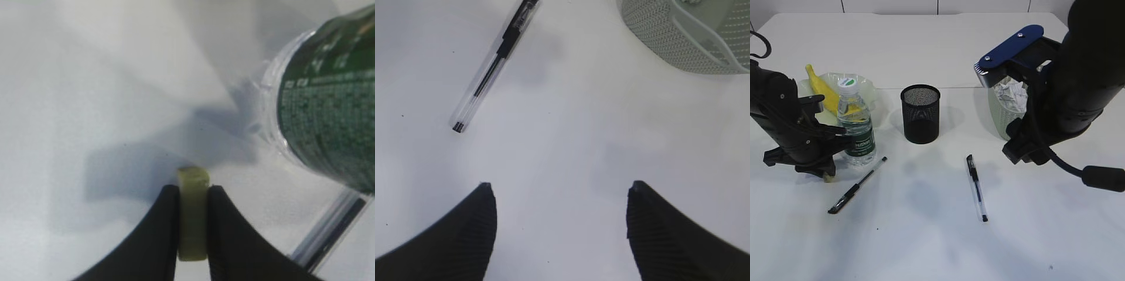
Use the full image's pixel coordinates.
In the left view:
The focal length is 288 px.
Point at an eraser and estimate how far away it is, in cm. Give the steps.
Location: (193, 219)
Edges: (193, 166), (193, 261)
Size in the image = 261 - 166 = 95 px
Actual size ~ 3.7 cm
Distance = focal length * actual size / size in the image = 288 * 3.7 / 95 = 11.2 cm
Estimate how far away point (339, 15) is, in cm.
13.1
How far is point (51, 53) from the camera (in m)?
0.118
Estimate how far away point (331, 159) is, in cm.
7.7
